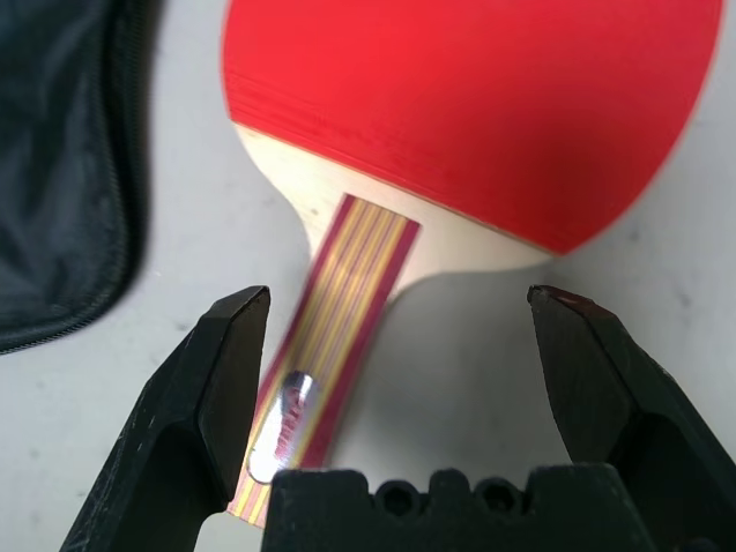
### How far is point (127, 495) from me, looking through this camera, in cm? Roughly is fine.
Approximately 6 centimetres.

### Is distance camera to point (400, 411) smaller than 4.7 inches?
No.

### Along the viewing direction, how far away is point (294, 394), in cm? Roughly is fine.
It's roughly 15 centimetres from the lens.

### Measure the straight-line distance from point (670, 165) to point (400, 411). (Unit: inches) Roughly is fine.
It's about 5 inches.

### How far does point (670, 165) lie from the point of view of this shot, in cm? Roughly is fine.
Estimated at 15 centimetres.

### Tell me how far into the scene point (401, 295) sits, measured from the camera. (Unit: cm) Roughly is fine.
15 centimetres.

